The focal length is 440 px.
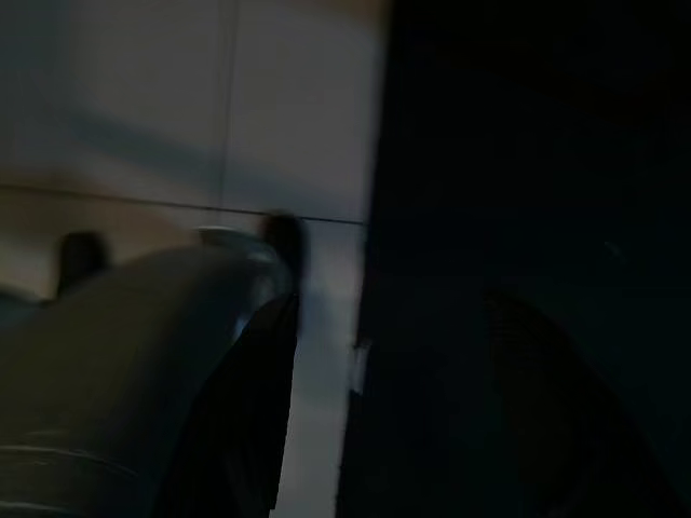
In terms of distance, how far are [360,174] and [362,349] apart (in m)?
0.247

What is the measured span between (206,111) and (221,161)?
0.233 feet

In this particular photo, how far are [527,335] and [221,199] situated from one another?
0.572 m

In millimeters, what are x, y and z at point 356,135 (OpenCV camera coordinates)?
(17, -161, 603)

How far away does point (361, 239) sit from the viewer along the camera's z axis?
612 millimetres

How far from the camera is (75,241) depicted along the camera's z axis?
0.601 m

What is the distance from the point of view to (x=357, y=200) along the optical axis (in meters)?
0.610

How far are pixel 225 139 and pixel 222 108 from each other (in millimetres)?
43

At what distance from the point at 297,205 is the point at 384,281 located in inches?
6.37

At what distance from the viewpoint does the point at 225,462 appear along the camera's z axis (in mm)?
64

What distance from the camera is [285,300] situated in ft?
0.332

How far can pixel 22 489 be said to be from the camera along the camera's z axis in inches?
3.84

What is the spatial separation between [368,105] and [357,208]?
0.144 meters

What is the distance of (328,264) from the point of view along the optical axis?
614mm

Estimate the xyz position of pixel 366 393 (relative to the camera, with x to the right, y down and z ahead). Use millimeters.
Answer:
(32, 203, 620)

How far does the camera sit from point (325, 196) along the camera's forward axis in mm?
609

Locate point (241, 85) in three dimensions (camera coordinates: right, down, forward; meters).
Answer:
(-0.142, -0.229, 0.599)

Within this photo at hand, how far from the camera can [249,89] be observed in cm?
59.9
